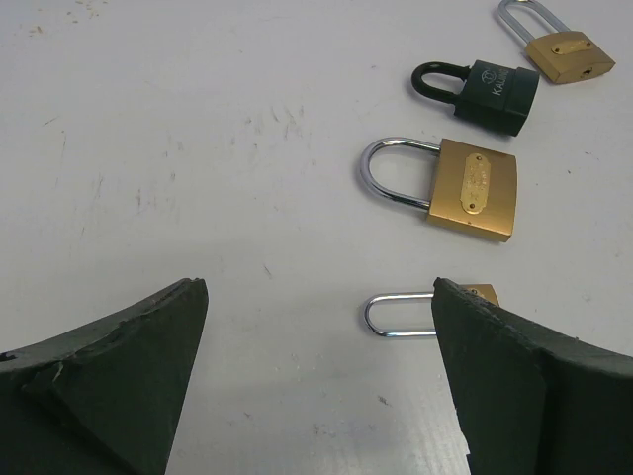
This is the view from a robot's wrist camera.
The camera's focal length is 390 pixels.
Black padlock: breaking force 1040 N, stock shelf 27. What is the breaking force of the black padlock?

1040 N

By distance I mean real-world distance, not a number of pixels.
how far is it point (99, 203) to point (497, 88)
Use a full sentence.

The direct distance between point (99, 203) and point (497, 88) works out to 27.8 centimetres.

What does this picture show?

It shows several padlocks lying on a light grey surface, with two dark gripper fingers at the bottom of the view.

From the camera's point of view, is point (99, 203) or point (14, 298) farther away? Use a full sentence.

Between point (99, 203) and point (14, 298), the one that lies farther from the camera is point (99, 203).

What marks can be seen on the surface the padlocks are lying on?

The pale surface has small dark scuffs and scratches scattered over it.

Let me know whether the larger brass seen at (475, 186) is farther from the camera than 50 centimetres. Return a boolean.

false

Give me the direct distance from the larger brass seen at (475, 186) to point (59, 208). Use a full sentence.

Going straight from the larger brass seen at (475, 186) to point (59, 208) covers 25.6 centimetres.

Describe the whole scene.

Four padlocks lie on a scuffed, pale grey surface, mostly along the right side of the view. Three are brass-coloured with silver shackles, and one is black. Two dark gripper fingers reach in from the bottom, and the right one partly covers the nearest padlock.

